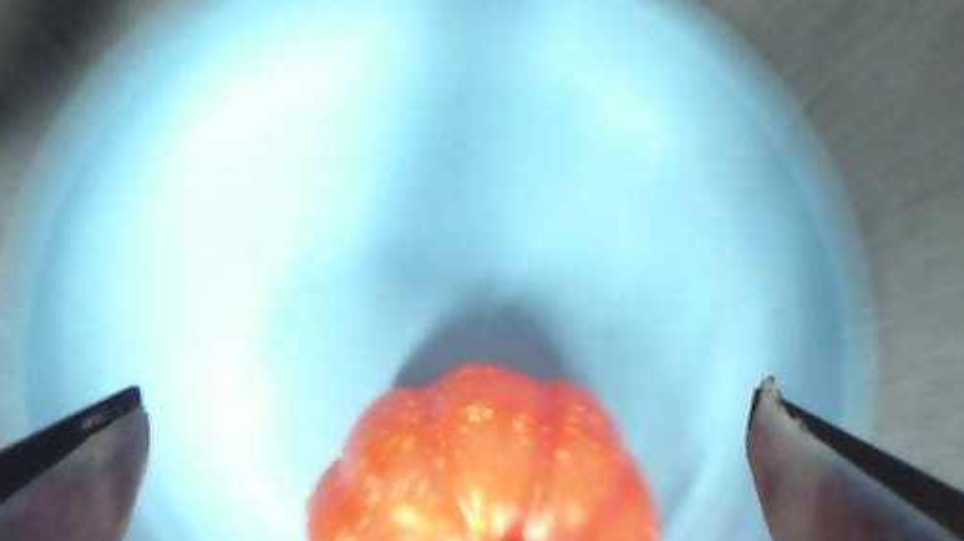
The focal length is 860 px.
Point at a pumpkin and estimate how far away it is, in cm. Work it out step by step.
Pixel: (484, 522)
Endpoints: (309, 532), (658, 532)
Apparent size = 658 - 309 = 349 px
Actual size ~ 7.4 cm
Depth = focal length * actual size / apparent size = 860 * 7.4 / 349 = 18.2 cm
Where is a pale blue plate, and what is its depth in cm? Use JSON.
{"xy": [208, 267], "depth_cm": 22.1}
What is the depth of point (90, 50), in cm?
22.3
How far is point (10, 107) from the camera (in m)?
0.223
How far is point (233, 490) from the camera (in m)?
0.225
